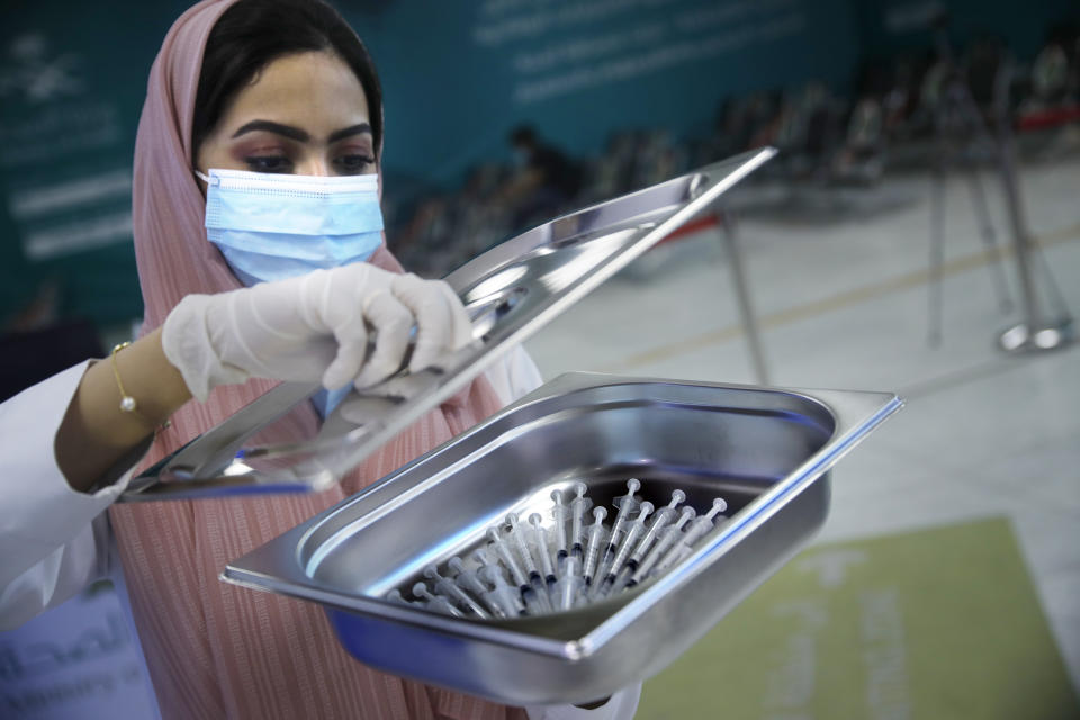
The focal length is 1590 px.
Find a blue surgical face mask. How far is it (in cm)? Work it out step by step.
Location: (290, 221)
Endpoints: (207, 221), (380, 221)
Span in pixels = 380 - 207 = 173 px
True span ~ 12.3 cm
Distance = focal length * true span / span in pixels = 1590 * 12.3 / 173 = 113.0 cm
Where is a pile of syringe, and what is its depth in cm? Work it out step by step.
Location: (563, 557)
Endpoints: (387, 597), (725, 510)
Span in pixels = sqrt((725 - 387)**2 + (597 - 510)**2) = 349 px
True span ~ 20.5 cm
Distance = focal length * true span / span in pixels = 1590 * 20.5 / 349 = 93.4 cm
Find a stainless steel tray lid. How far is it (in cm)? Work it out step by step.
Location: (498, 327)
Endpoints: (120, 498), (768, 147)
Span in pixels = sqrt((768 - 120)**2 + (498 - 147)**2) = 737 px
True span ~ 40.5 cm
Distance = focal length * true span / span in pixels = 1590 * 40.5 / 737 = 87.4 cm
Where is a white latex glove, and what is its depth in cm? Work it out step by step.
Location: (314, 330)
Endpoints: (161, 343), (467, 316)
Span in pixels = sqrt((467 - 161)**2 + (343 - 316)**2) = 307 px
True span ~ 16.3 cm
Distance = focal length * true span / span in pixels = 1590 * 16.3 / 307 = 84.4 cm
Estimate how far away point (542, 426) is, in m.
1.039
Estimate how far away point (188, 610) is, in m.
1.076
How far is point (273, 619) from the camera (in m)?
1.074
